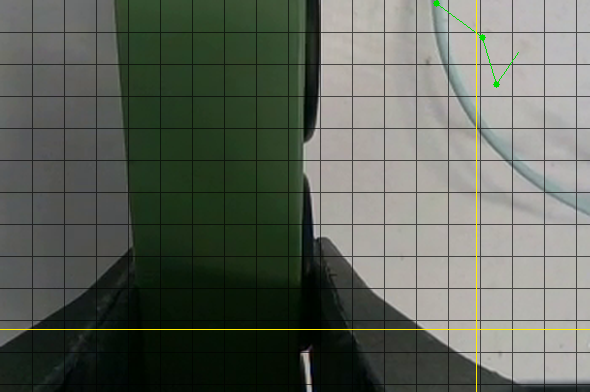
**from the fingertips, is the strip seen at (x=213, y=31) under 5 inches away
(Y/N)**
Y

